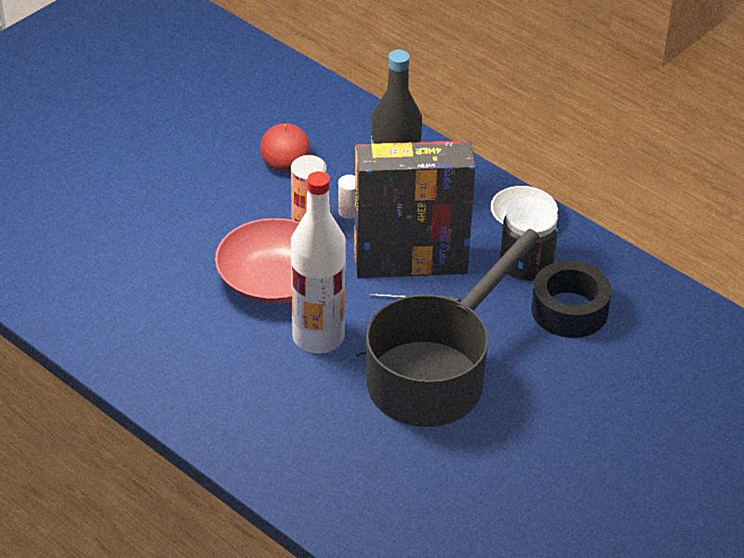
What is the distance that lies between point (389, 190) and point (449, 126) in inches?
53.41

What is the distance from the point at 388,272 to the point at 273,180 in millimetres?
284

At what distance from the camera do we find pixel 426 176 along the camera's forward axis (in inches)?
106.85

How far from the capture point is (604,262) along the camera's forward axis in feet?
9.451

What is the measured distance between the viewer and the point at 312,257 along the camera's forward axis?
2602 millimetres

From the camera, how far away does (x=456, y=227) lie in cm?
278.8

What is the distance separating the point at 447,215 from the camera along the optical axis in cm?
277.0

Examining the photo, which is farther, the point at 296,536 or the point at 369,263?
the point at 369,263

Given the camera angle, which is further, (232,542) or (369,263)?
(232,542)

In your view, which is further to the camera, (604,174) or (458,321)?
(604,174)

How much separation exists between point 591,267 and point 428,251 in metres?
0.244

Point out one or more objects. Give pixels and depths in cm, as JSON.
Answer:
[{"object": "jar", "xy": [536, 220], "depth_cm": 279.1}]

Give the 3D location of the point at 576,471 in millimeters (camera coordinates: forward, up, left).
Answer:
(2579, -262, -279)

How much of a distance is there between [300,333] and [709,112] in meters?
1.684

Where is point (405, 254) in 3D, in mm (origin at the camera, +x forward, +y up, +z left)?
(2818, 37, -51)

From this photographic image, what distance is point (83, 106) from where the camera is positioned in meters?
3.131

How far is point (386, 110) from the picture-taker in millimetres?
2796

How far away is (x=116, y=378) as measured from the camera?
2.687m
